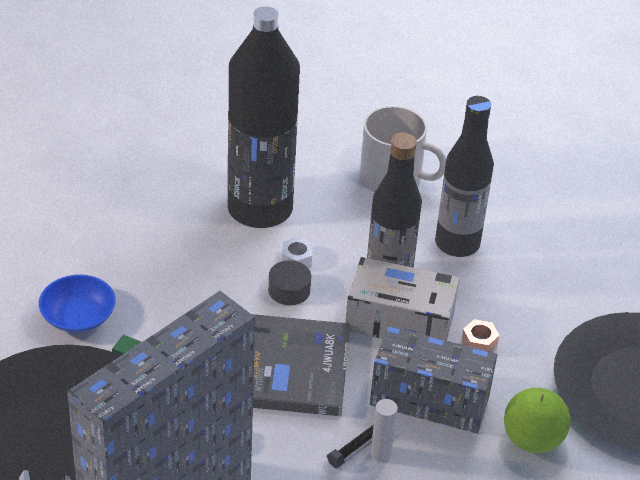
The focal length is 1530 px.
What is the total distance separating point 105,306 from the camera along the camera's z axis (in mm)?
1879

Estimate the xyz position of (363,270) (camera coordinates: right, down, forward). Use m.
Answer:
(0.053, 0.037, 1.874)

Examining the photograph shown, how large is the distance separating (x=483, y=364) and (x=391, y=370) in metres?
0.106

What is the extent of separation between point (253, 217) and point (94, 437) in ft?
1.987

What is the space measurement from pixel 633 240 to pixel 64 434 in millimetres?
795

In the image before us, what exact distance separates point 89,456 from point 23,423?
0.965 ft

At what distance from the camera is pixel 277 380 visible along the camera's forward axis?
1797 millimetres

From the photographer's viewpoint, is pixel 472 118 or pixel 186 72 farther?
pixel 186 72

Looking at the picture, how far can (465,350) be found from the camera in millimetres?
1765

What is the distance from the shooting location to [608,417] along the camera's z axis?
1.793 meters

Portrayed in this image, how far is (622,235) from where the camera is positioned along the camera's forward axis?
2.033 meters

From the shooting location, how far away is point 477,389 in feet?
5.656

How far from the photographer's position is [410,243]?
6.154ft

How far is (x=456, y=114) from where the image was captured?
7.225 feet

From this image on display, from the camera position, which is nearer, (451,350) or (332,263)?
(451,350)

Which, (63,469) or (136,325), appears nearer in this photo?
(63,469)

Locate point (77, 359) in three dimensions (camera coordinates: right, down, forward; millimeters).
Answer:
(-287, 141, 1806)

